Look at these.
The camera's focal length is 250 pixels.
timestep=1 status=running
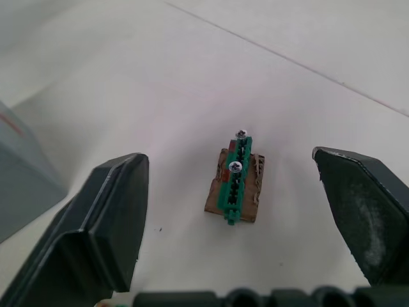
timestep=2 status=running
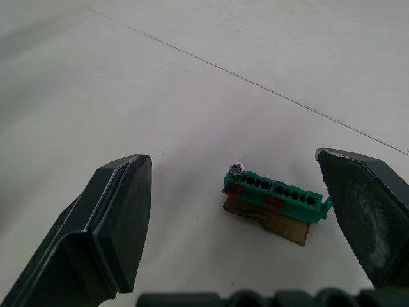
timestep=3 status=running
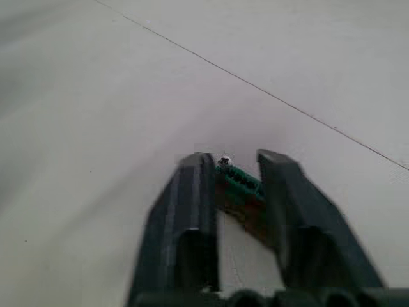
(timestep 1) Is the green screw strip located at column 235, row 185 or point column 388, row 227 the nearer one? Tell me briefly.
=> Point column 388, row 227, it seems.
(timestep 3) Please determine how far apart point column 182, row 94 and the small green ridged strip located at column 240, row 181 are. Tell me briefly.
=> My estimate is 0.093 m.
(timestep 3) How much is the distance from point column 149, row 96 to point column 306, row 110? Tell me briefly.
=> Approximately 0.111 m.
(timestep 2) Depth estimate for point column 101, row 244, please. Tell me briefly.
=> 0.057 m, roughly.
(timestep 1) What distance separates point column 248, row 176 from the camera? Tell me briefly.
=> Its depth is about 0.131 m.
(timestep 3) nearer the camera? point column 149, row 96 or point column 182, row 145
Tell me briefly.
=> Point column 182, row 145, it seems.
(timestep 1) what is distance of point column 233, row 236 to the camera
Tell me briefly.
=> About 0.121 m.
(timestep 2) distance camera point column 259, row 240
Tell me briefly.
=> I'd say 0.115 m.
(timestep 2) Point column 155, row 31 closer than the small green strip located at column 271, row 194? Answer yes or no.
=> No.
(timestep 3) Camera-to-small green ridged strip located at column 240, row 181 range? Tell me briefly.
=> Its depth is about 0.107 m.
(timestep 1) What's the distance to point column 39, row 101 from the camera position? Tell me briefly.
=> Roughly 0.184 m.
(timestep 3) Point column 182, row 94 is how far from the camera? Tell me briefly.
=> About 0.178 m.
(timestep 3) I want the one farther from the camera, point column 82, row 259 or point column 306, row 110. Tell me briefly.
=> Looks like point column 306, row 110.
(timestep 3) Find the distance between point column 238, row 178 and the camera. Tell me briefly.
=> Roughly 0.110 m from the viewpoint.
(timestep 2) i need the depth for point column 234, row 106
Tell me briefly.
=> Maybe 0.175 m.
